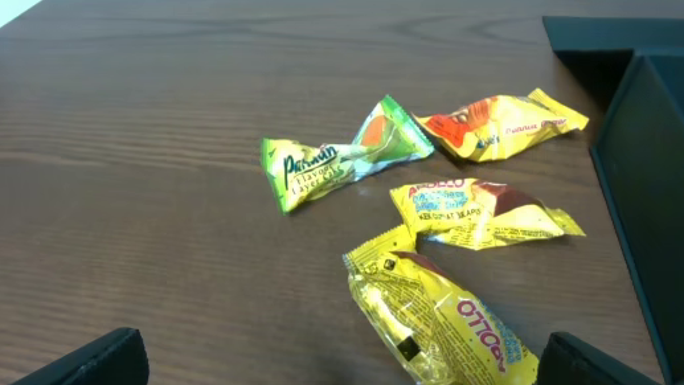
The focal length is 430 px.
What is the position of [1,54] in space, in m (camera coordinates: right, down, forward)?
(-0.412, -0.167, 0.515)

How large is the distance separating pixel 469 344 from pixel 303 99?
27.5 cm

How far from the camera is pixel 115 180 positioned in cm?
33.9

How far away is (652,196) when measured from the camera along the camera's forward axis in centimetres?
23.5

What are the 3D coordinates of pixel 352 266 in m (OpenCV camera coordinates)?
(0.006, 0.040, 0.234)

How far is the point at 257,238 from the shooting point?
290 millimetres

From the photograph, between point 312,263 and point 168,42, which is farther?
point 168,42

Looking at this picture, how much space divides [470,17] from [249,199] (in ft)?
1.16

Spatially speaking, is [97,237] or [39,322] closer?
[39,322]

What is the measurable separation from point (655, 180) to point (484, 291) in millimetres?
110

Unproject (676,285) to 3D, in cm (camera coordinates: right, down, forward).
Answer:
(16.4, 4.5, 20.8)

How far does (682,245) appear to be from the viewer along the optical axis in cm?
20.7

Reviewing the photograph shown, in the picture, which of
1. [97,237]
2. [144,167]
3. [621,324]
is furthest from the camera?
[144,167]

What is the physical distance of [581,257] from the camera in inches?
10.38

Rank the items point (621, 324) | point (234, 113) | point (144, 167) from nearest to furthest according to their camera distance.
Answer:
1. point (621, 324)
2. point (144, 167)
3. point (234, 113)

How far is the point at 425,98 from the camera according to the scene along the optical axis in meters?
0.39

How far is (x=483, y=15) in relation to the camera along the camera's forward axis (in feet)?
1.66

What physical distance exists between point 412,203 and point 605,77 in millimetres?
263

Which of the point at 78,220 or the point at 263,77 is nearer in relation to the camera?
the point at 78,220

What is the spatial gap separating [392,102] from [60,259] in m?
0.26

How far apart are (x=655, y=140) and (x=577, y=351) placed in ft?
0.69

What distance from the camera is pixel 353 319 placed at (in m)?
0.24

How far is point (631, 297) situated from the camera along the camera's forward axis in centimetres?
24.3
